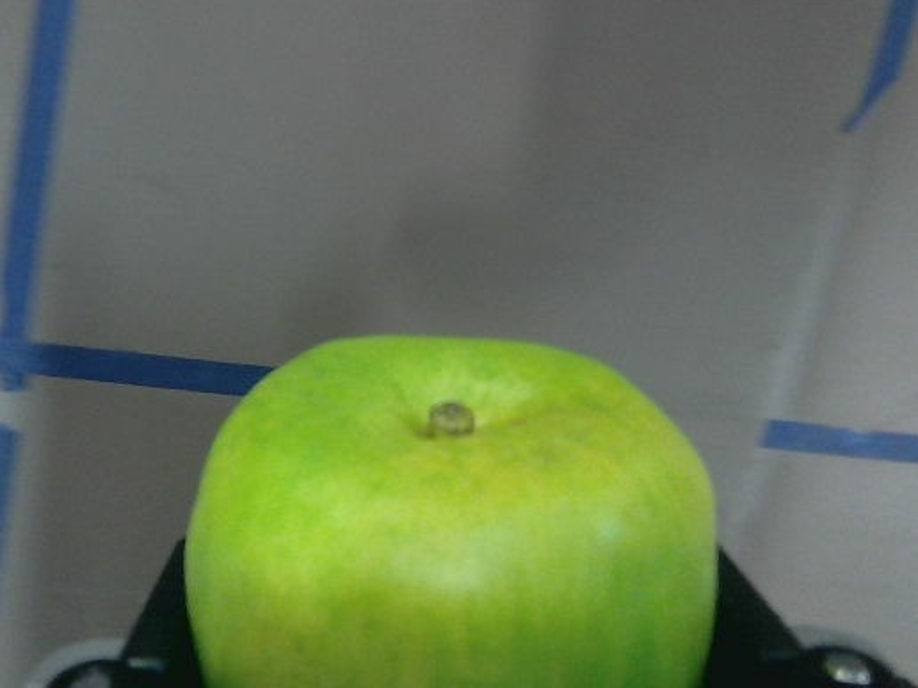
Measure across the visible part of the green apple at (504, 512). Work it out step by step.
Actual size: about 9.5 cm
Edges: (193, 512), (714, 512)
Size in pixels = 714 - 193 = 521 px
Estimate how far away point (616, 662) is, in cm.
13.1
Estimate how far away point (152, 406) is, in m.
0.24
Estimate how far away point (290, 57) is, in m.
0.23
